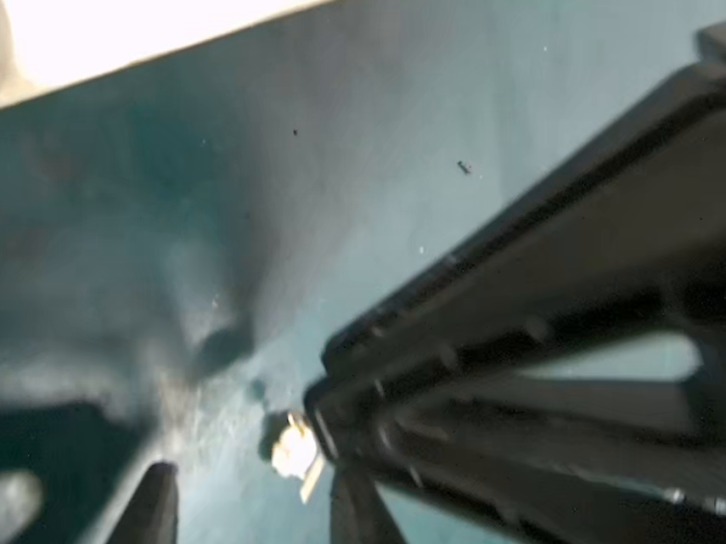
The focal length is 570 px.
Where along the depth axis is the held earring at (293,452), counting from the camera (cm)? Roughly 12.7 cm from the viewpoint.
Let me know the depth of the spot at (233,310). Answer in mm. The camera is 113 mm from the spot at (233,310).
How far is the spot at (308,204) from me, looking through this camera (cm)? 12.6 cm.
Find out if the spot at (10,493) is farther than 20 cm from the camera No
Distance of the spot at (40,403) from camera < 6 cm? No
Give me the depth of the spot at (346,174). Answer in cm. Approximately 13.5 cm.
